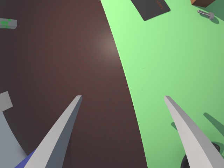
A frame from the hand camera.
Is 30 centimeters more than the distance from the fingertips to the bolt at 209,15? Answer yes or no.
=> Yes
